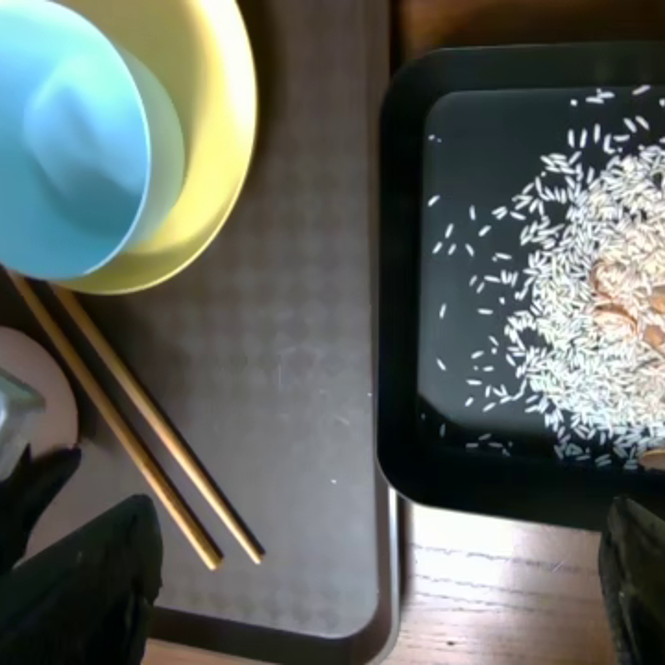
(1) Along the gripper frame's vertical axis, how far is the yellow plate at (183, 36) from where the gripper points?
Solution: 8.0cm up
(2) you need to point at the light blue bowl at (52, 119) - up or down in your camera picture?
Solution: up
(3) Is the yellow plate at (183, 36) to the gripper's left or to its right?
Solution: left
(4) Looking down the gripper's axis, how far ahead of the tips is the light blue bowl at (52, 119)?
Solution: about 25.1cm
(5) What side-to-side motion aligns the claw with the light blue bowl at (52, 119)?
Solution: 16.7cm left
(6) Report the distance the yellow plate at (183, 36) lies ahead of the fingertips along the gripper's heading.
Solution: about 23.7cm
